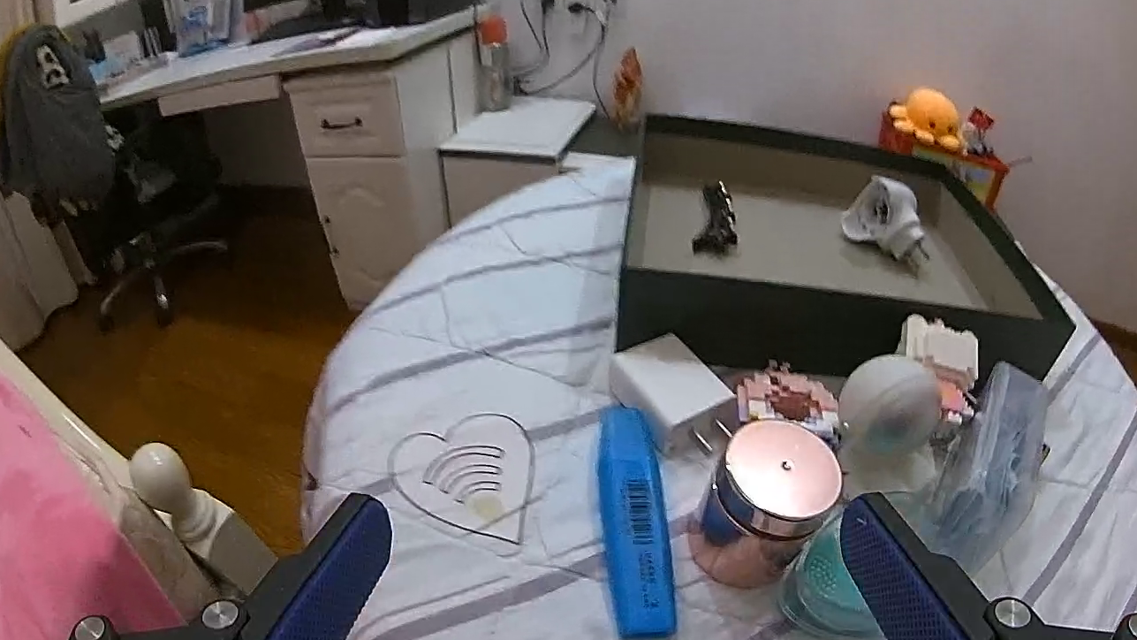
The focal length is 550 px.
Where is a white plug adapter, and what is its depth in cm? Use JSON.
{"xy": [670, 392], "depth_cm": 24.1}
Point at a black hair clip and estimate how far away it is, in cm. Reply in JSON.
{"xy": [716, 215], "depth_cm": 37.8}
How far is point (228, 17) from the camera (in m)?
1.323
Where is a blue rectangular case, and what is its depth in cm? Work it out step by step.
Location: (633, 521)
Endpoints: (600, 526), (666, 519)
Size in pixels = √((666 − 600)² + (526 − 519)²) = 66 px
Real size ≈ 2.5 cm
Depth = focal length × real size / size in pixels = 550 × 2.5 / 66 = 20.8 cm
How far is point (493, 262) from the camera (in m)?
0.340
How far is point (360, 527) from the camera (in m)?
0.092
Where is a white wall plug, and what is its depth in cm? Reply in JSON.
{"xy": [882, 215], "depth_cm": 36.9}
